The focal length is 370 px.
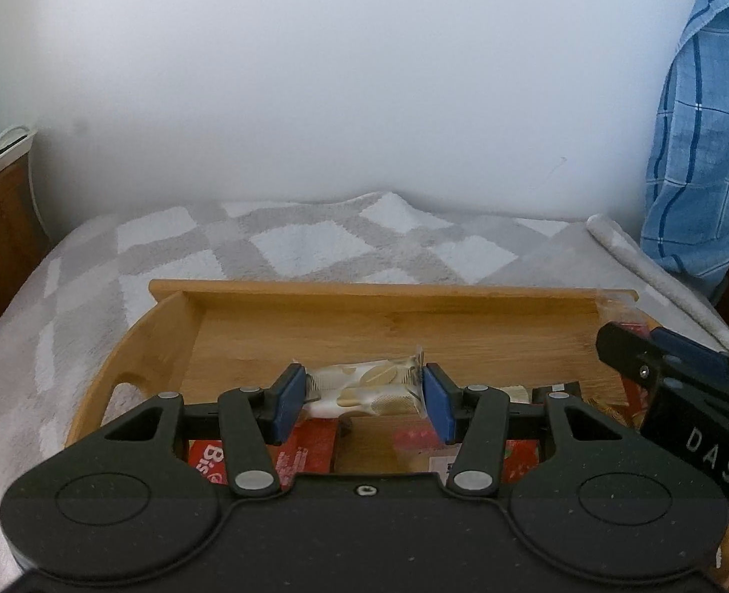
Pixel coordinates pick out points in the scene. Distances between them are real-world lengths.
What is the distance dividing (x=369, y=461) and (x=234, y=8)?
1.404 feet

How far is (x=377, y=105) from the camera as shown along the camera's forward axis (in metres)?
0.378

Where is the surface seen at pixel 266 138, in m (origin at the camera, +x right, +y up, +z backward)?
(-0.114, 0.182, -0.397)

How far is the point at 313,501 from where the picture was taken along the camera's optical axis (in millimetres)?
57

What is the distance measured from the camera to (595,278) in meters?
0.348

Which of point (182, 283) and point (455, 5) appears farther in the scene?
point (455, 5)

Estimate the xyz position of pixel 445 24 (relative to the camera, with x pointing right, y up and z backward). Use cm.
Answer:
(8.6, 28.7, -31.4)

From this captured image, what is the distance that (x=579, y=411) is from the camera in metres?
0.083

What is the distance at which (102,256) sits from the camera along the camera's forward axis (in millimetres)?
324

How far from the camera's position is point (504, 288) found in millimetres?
259

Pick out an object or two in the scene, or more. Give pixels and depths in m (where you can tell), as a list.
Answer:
- wooden tray (368,327): 0.246 m
- grey-and-white checked blanket (319,237): 0.364 m
- dark bar (556,389)
- white snack packet (366,385)

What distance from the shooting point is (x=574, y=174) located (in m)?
0.421

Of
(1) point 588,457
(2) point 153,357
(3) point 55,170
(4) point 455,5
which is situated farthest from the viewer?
(3) point 55,170

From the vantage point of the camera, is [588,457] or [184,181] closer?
[588,457]

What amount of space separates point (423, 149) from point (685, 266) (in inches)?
15.18

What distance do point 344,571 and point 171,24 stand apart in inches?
18.54

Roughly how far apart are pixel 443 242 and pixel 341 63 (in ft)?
0.729

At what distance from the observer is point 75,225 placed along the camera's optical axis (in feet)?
1.424
